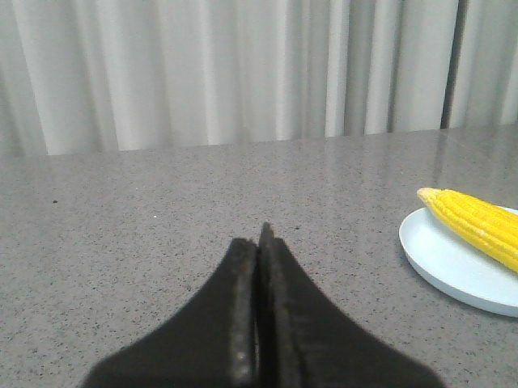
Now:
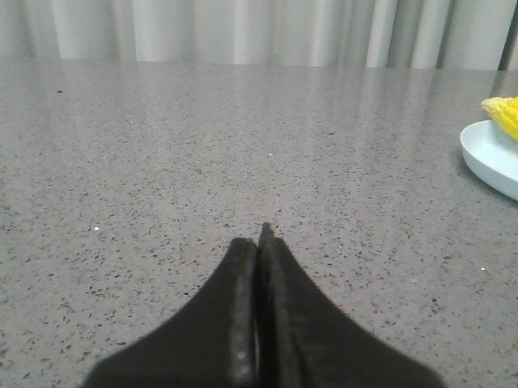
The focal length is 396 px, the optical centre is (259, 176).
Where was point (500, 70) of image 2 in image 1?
[442, 129]
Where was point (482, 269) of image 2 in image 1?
hidden
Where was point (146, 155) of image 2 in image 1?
[141, 273]
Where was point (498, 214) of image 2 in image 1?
[428, 308]
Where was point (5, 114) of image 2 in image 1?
[10, 236]
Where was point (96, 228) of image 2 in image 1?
hidden
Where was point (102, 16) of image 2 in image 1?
[84, 113]
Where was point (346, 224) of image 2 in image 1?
hidden
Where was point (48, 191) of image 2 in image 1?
[64, 326]
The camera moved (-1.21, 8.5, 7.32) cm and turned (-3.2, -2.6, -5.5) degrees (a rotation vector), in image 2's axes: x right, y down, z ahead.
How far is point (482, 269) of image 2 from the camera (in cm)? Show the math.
Match in image 1: hidden, so can't triangulate
Depth by eye: about 22.6 cm
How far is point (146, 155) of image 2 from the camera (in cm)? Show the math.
Match in image 1: (141, 273)
Lens distortion: small
Without the rotation = (141, 273) rotated by (3.2, 2.6, 5.5) degrees = (154, 238)
Shift in y = 238 - 155 = 83 px
Pixels from centre = 238 - 176 = 62 px
Depth = (focal length * move down - pixels from centre * move ahead) / shift = (396 * 8.5 - 62 * 7.32) / 83 = (3366 - 453.84) / 83 = 2912.16 / 83 = 35.1 cm
